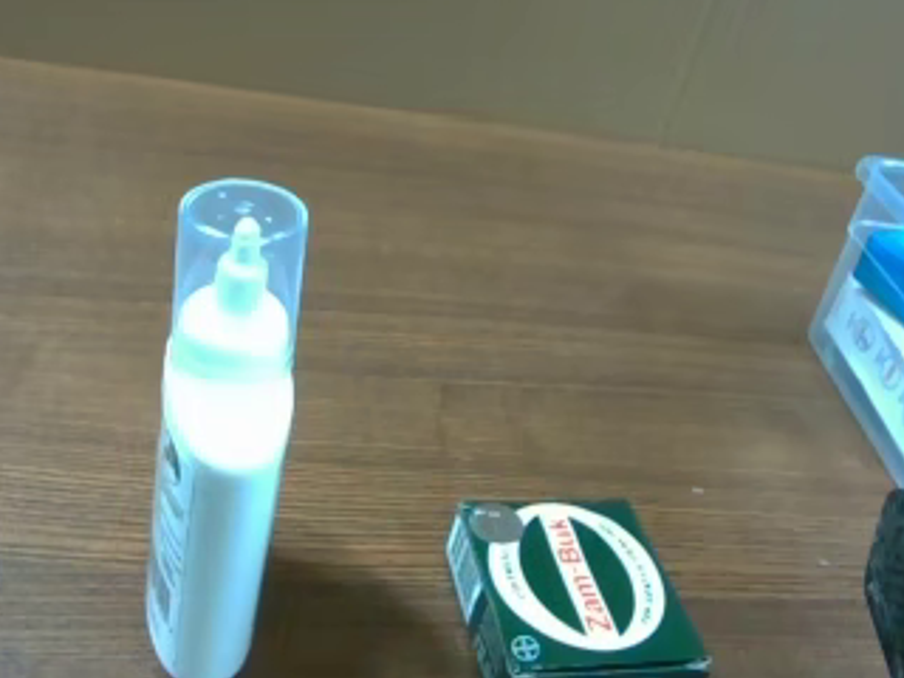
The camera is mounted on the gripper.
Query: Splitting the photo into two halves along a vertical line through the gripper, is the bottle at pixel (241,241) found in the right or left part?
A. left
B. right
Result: A
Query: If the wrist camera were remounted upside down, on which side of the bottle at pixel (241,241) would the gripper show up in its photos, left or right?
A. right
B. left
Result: B
